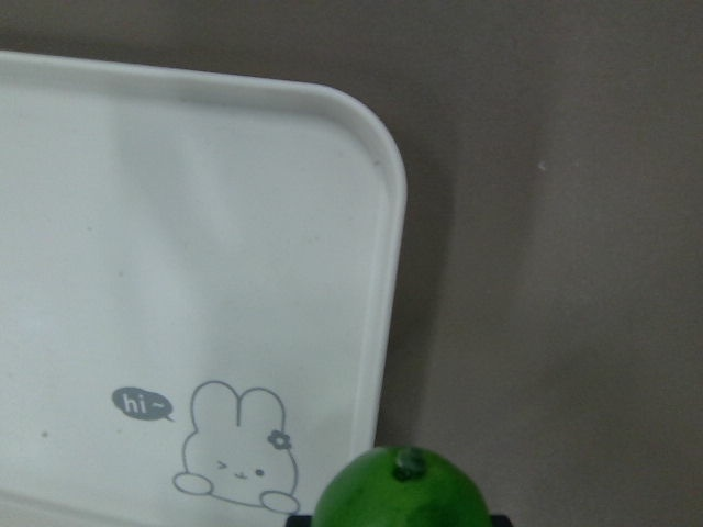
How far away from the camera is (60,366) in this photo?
224 mm

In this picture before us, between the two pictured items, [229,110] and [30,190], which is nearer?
[229,110]

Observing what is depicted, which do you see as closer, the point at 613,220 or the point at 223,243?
the point at 613,220

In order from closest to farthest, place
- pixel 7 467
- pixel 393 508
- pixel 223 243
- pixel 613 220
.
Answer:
pixel 393 508 < pixel 613 220 < pixel 223 243 < pixel 7 467

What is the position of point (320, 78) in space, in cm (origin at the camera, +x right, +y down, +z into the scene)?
(-1.1, -6.3, 17.4)

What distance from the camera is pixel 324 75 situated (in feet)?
0.570

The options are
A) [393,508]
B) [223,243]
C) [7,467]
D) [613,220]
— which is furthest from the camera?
[7,467]

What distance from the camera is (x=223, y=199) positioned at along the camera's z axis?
0.623 ft

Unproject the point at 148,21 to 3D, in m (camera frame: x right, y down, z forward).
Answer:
(-0.072, -0.084, 0.178)

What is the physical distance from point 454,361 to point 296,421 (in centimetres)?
7.0

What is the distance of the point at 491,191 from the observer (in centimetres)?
17.6

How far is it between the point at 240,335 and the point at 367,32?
0.402ft

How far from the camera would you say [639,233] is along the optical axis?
17.2 centimetres

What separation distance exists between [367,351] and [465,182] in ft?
0.241

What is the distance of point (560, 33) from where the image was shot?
0.521 ft

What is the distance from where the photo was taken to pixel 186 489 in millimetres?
232

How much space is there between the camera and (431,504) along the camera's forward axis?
0.383 feet

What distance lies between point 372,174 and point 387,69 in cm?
3.5

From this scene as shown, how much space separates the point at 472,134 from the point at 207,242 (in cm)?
10.6

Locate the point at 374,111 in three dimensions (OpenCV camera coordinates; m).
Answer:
(0.007, -0.052, 0.174)

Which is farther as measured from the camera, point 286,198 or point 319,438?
point 319,438

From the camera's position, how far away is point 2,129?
0.197 metres

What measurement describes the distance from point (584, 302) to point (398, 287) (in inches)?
2.63
